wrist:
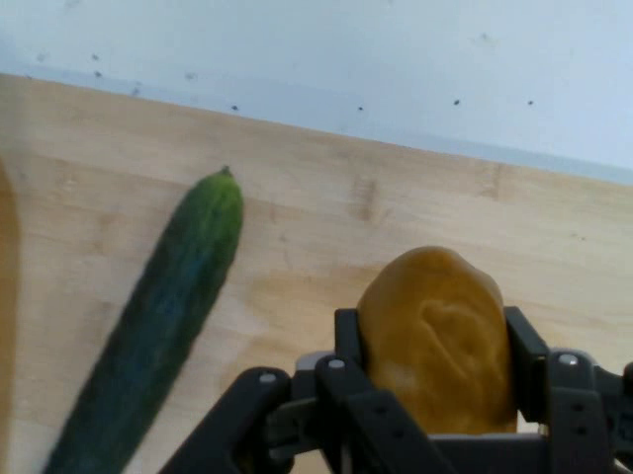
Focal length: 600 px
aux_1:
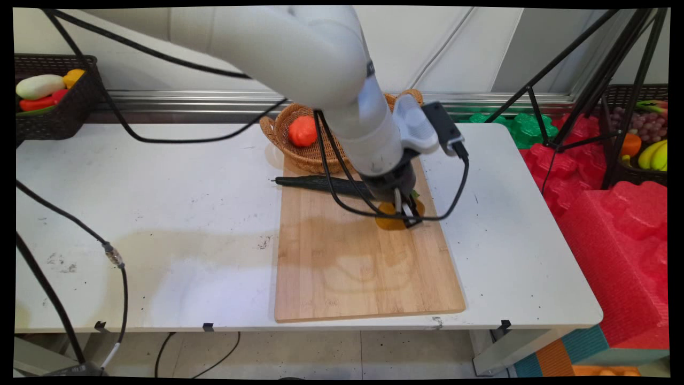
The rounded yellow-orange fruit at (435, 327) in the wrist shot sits 6.1 in from the camera.
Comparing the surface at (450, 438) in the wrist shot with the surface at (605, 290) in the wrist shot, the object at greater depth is the surface at (605, 290) in the wrist shot.
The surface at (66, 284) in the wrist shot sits 13.2 in from the camera.
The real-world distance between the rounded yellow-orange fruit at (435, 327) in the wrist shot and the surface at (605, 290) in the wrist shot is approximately 7.4 in.
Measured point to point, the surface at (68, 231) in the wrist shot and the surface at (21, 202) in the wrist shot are 1.4 in apart.
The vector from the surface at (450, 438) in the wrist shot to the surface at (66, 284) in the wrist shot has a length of 11.0 in.
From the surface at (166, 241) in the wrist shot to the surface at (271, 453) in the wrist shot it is 7.6 in.
